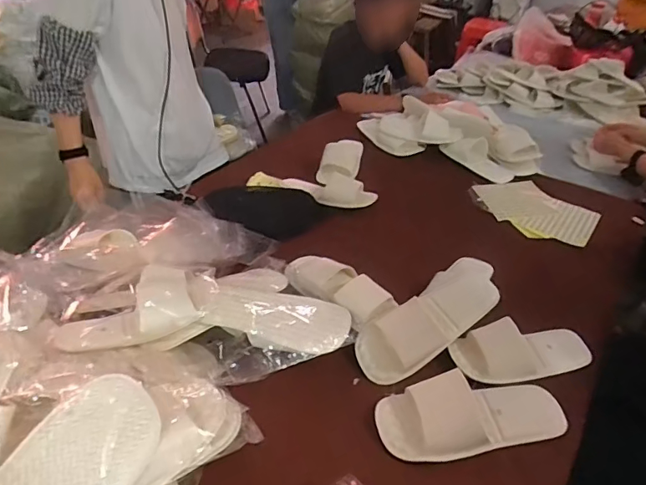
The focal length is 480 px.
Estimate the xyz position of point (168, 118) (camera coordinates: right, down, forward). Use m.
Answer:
(-0.395, -0.319, 1.256)

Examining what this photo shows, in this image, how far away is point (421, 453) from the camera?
640 mm

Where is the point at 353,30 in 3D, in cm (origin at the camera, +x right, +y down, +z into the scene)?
(12.7, -87.9, 197.4)

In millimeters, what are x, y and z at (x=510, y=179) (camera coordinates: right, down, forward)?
(517, -174, 1282)

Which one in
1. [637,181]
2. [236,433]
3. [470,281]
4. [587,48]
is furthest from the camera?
[587,48]

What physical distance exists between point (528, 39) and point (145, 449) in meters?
2.497

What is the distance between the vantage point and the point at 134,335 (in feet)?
2.276

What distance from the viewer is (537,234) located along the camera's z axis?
41.33 inches

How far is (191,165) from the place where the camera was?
137.4 centimetres

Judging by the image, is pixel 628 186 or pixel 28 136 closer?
pixel 628 186

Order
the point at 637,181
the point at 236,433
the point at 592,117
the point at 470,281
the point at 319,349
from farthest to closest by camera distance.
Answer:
1. the point at 592,117
2. the point at 637,181
3. the point at 470,281
4. the point at 319,349
5. the point at 236,433

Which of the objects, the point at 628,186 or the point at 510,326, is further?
the point at 628,186

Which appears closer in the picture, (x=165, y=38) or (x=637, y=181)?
(x=165, y=38)

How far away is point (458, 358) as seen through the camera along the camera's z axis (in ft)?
2.531

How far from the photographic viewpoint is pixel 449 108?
1.383 m

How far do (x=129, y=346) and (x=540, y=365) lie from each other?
631 millimetres

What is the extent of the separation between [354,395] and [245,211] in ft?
1.663

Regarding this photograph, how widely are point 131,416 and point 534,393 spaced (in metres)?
0.567

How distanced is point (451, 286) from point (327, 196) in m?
0.424

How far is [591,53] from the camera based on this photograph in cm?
219.6

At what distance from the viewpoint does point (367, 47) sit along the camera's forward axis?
2.027 metres

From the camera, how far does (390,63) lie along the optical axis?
83.46 inches

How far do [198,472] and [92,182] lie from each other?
2.788 ft
